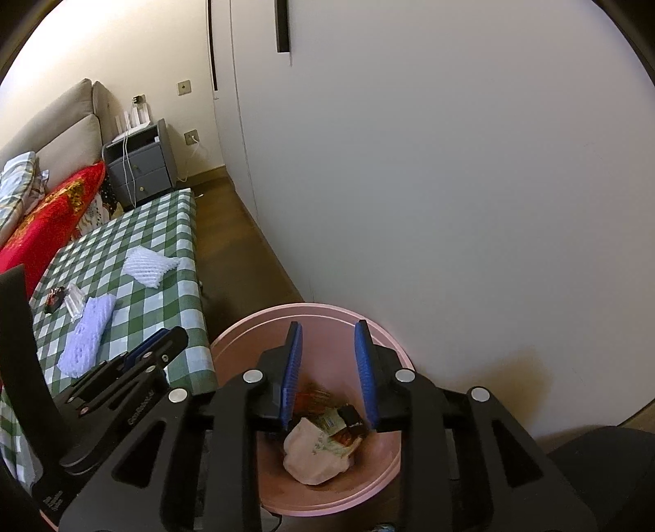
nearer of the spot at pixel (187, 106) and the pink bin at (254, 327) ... pink bin at (254, 327)
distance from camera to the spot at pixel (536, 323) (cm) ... 11.0
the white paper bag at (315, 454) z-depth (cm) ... 30.3
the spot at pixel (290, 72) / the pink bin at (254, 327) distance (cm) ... 34.2
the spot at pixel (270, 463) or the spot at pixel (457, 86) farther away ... spot at pixel (270, 463)
